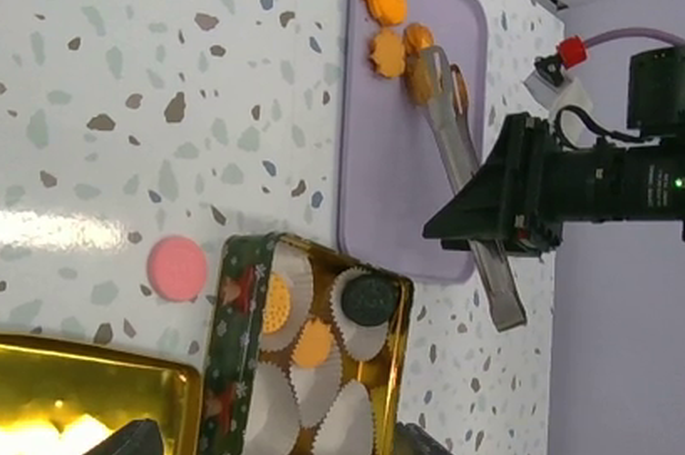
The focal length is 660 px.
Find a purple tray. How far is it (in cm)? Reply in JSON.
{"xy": [394, 183], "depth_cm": 61.8}
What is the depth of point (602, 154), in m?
0.489
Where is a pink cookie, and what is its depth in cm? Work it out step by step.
Pixel: (178, 260)
Edges: (177, 236), (177, 300)
Span in the image = 300 - 236 = 64 px
True span ≈ 4.3 cm
Depth = focal length × true span / span in the image = 660 × 4.3 / 64 = 44.3 cm
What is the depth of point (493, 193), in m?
0.531
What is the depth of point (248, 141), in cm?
49.2
